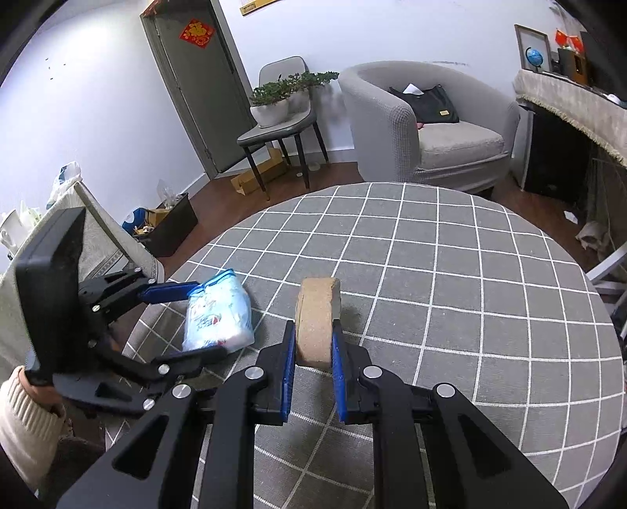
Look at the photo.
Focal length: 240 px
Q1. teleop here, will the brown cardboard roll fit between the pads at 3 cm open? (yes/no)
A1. yes

